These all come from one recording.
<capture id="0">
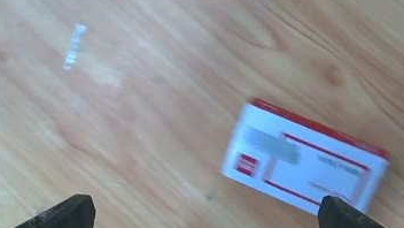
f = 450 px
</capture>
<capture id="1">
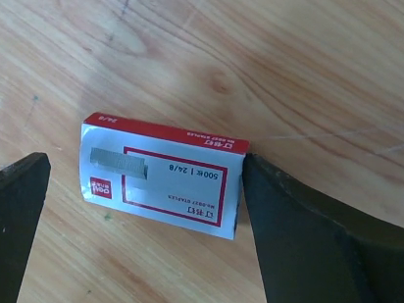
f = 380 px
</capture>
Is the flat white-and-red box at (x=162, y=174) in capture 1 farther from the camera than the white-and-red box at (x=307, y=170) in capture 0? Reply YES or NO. NO
